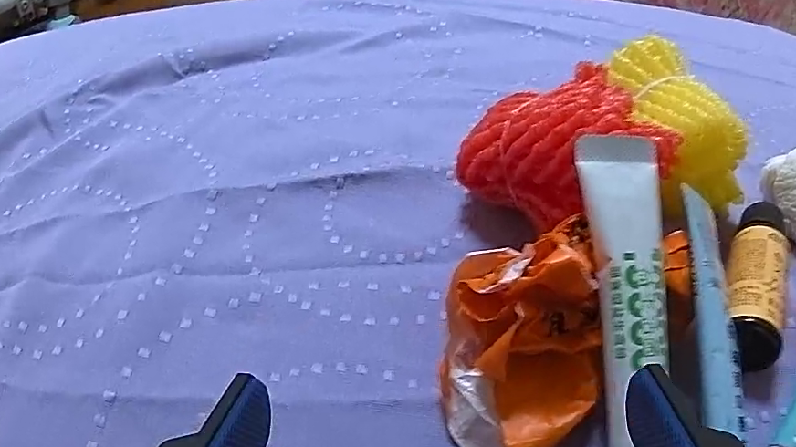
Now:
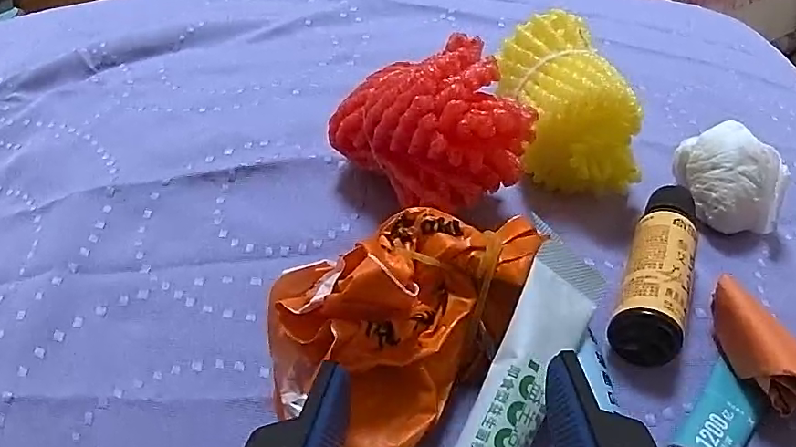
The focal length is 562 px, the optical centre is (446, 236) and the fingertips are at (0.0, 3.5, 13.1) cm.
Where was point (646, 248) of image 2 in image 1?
[746, 260]
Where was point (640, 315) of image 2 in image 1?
[744, 322]
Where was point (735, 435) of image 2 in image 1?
out of view
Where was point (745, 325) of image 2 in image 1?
out of view
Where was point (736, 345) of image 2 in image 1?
out of view
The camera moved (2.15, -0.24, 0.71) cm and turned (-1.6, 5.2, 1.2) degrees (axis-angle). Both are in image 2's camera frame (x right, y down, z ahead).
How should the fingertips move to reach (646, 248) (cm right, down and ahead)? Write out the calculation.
Same point in image 1: (746, 260)
Lens distortion: too large to triangulate
Depth by eye ≈ 17.3 cm
Right of the camera ≈ 6.4 cm
Down from the camera ≈ 0.4 cm
From the fingertips = (right, down, depth) − fingertips = (6.4, 0.4, 17.3) − (0.0, 3.5, 13.1) = (6.4, -3.1, 4.2) cm
Between the fingers? no
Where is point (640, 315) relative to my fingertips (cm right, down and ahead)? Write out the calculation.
Same point in image 1: (744, 322)
Lens distortion: too large to triangulate
Depth by eye ≈ 15.3 cm
Right of the camera ≈ 5.5 cm
Down from the camera ≈ 2.3 cm
From the fingertips = (right, down, depth) − fingertips = (5.5, 2.3, 15.3) − (0.0, 3.5, 13.1) = (5.5, -1.2, 2.2) cm
Between the fingers? no
